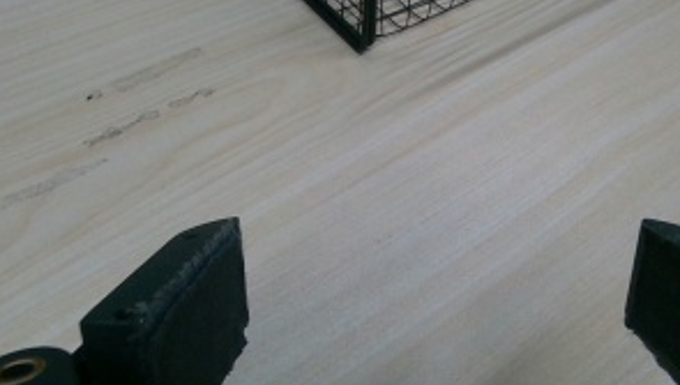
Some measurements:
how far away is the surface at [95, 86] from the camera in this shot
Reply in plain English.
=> The camera sees the surface at [95, 86] at a depth of 0.222 m.
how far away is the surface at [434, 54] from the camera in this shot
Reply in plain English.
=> The camera sees the surface at [434, 54] at a depth of 0.223 m.
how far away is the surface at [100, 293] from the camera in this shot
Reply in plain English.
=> The camera sees the surface at [100, 293] at a depth of 0.166 m.
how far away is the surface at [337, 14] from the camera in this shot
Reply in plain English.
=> The camera sees the surface at [337, 14] at a depth of 0.236 m.
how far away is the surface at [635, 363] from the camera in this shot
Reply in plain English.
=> The camera sees the surface at [635, 363] at a depth of 0.141 m.
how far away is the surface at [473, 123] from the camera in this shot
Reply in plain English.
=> The camera sees the surface at [473, 123] at a depth of 0.199 m.
